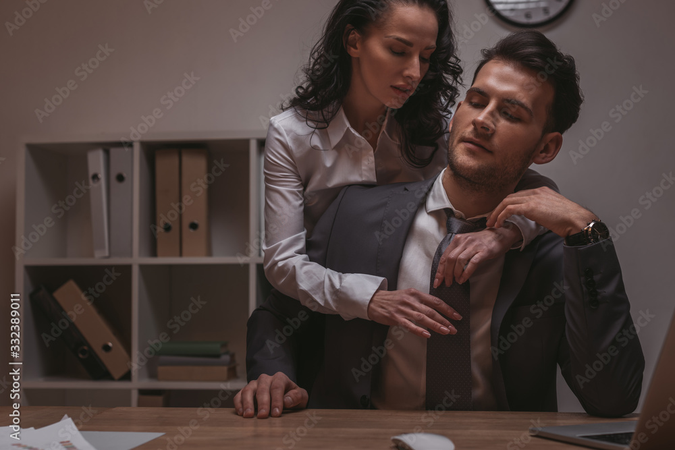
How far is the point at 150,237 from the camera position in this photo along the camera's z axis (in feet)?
7.30

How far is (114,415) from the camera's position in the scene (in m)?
1.02

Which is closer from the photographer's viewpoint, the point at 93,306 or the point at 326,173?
the point at 326,173

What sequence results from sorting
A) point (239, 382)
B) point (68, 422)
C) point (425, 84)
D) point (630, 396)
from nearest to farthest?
point (68, 422) → point (630, 396) → point (425, 84) → point (239, 382)

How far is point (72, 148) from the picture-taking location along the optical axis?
7.53 feet

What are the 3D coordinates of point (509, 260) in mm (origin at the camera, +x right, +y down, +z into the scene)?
(427, 87, 1339)

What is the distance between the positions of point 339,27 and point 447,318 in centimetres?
97

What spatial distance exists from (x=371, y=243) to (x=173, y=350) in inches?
44.4

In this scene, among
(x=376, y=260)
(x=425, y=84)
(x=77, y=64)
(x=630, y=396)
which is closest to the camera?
(x=630, y=396)

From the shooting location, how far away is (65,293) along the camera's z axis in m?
2.17

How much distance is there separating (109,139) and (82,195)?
0.47 metres

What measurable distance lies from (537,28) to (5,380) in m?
2.88

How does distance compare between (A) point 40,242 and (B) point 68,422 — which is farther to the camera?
(A) point 40,242

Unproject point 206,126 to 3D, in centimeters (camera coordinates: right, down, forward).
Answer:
(-59, -44, 244)

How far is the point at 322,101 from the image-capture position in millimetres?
1673

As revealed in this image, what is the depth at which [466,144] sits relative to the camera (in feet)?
4.61

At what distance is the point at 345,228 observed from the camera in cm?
146

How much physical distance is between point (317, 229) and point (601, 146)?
1469mm

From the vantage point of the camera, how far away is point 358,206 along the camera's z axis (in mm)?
1486

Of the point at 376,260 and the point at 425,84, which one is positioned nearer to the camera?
the point at 376,260

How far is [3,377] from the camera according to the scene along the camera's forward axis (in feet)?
8.20

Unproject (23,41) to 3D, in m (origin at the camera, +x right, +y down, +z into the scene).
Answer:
(-1.47, -0.86, 2.54)

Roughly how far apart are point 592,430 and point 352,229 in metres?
0.75
